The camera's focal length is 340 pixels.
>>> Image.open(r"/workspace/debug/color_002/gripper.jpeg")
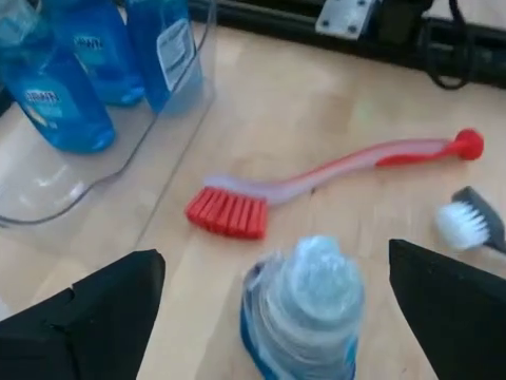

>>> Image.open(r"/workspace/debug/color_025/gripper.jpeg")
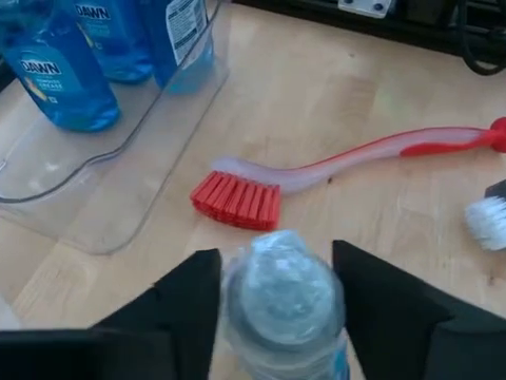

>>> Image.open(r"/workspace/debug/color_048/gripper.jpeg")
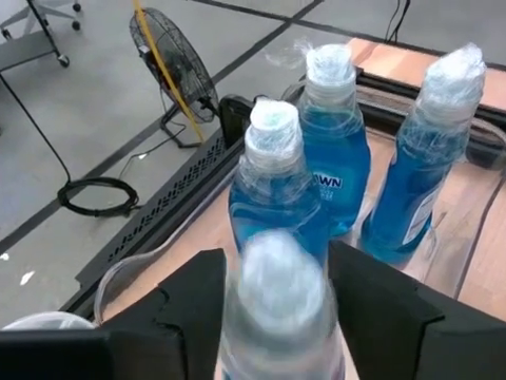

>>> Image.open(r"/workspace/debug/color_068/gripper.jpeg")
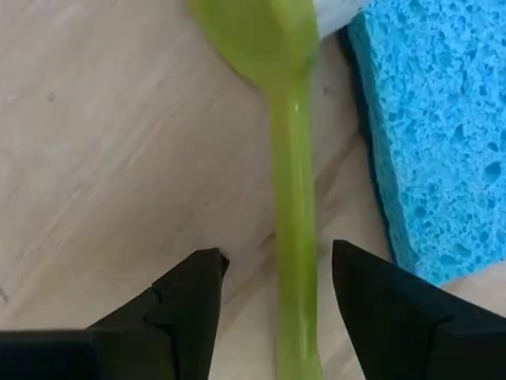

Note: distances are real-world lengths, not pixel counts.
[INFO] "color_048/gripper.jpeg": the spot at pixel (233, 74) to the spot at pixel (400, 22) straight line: 1094 mm
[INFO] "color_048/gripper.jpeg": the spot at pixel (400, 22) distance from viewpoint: 2158 mm
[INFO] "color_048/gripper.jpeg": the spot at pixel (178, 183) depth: 420 mm
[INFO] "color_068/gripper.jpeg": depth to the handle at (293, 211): 100 mm
